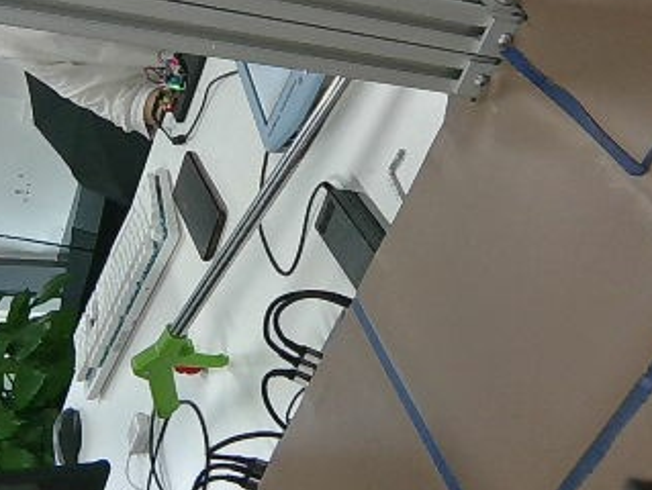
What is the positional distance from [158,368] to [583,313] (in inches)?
25.02

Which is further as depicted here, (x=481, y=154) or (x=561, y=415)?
(x=481, y=154)

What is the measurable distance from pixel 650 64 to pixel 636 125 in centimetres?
3.3

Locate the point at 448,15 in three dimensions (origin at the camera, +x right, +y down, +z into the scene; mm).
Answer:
(74, -140, 574)

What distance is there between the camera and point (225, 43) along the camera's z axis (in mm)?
527

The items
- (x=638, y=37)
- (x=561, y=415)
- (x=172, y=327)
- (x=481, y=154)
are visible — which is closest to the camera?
(x=638, y=37)

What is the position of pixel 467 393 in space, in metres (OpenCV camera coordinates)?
(0.091, 0.095, 0.637)

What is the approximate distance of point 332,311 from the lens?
92.4 cm

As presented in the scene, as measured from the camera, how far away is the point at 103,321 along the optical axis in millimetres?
1483

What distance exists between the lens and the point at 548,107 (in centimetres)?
58.0

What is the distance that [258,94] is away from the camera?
1042 millimetres

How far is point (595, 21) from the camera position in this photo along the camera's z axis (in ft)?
1.80

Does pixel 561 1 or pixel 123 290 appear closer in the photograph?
pixel 561 1

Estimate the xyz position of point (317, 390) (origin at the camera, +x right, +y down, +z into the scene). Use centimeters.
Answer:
(-0.7, 12.0, 80.3)

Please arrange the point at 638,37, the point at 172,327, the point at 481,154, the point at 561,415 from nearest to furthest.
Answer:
1. the point at 638,37
2. the point at 561,415
3. the point at 481,154
4. the point at 172,327

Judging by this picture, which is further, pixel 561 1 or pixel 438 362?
pixel 438 362

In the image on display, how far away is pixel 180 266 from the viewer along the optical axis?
1283 mm

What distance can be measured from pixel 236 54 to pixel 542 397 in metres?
0.27

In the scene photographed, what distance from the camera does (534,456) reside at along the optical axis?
58.3cm

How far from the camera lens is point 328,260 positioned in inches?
37.27

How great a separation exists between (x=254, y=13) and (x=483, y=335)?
0.837 feet

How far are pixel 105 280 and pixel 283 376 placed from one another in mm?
668

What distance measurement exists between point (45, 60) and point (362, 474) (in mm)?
1148
